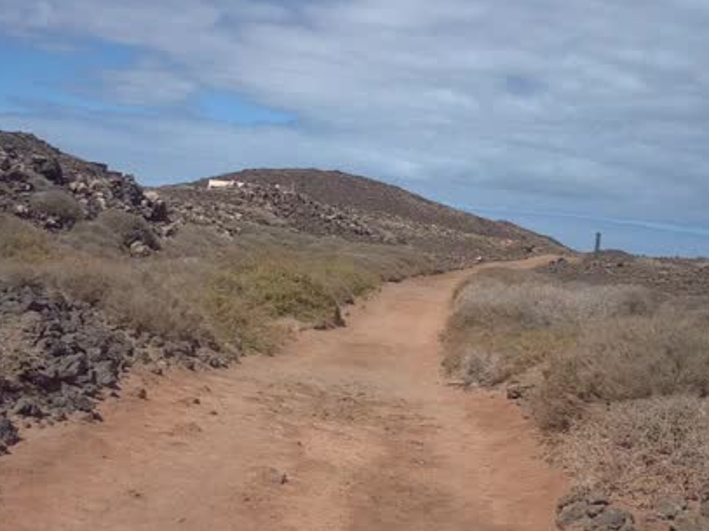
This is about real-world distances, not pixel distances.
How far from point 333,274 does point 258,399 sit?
14522 mm

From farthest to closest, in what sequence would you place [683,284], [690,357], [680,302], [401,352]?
[683,284] > [680,302] > [401,352] > [690,357]

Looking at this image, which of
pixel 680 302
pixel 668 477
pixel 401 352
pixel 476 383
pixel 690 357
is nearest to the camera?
pixel 668 477

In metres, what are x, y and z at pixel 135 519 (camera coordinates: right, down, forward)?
(-1.68, 1.94, 7.70)

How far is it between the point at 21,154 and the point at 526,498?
27.5 metres

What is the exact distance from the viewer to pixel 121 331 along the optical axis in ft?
44.1

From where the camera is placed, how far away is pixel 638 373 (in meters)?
10.7

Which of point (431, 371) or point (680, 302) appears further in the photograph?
point (680, 302)

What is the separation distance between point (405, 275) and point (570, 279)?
349 inches

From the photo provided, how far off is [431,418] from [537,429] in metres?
1.81

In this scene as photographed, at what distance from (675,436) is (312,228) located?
41793 mm

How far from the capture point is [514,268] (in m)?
41.4

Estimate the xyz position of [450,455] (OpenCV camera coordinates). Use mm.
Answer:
(1026, 2059, 11015)

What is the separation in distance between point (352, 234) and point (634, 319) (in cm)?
3899

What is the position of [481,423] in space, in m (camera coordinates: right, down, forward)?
(1.55, 1.95, 12.49)

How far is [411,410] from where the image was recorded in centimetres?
1325

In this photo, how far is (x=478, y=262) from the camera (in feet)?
180

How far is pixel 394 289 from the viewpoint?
1277 inches

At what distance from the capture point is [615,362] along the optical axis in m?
11.0

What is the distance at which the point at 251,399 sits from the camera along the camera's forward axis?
1250 cm

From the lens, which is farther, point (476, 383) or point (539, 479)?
point (476, 383)

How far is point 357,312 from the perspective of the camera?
2427cm

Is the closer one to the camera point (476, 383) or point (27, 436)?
point (27, 436)
